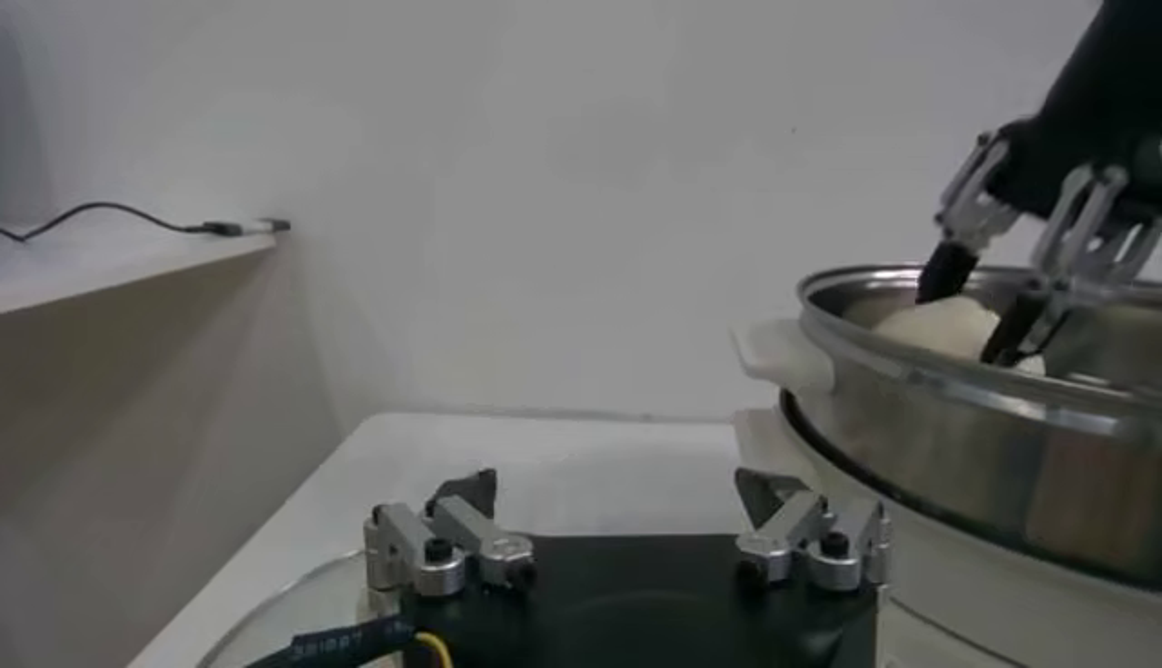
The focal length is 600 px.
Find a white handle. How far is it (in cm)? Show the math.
Location: (781, 358)
Edges: (738, 356), (828, 356)
Apparent span = 828 - 738 = 90 px
Physical span: about 4.6 cm
Depth = focal length * physical span / apparent span = 600 * 4.6 / 90 = 30.7 cm
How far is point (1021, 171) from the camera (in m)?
0.296
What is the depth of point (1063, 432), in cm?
21.7
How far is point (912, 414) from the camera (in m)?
0.258
